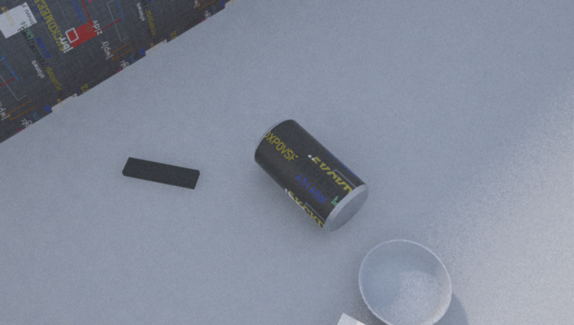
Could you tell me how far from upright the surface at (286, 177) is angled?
28°
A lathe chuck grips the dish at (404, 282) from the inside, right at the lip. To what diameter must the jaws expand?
9 cm
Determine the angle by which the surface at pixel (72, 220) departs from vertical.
90°
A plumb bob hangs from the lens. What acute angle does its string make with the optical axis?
33°
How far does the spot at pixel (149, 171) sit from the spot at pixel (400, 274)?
30 cm
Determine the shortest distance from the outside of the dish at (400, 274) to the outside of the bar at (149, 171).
21 cm
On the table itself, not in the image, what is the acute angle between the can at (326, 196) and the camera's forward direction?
42°
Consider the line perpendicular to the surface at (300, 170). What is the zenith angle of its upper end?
33°
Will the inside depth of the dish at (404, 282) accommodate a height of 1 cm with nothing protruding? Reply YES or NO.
YES
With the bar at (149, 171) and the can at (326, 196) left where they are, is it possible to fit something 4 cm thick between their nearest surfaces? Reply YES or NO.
YES
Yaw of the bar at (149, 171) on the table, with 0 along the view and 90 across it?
79°
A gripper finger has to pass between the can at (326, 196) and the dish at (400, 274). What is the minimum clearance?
4 cm
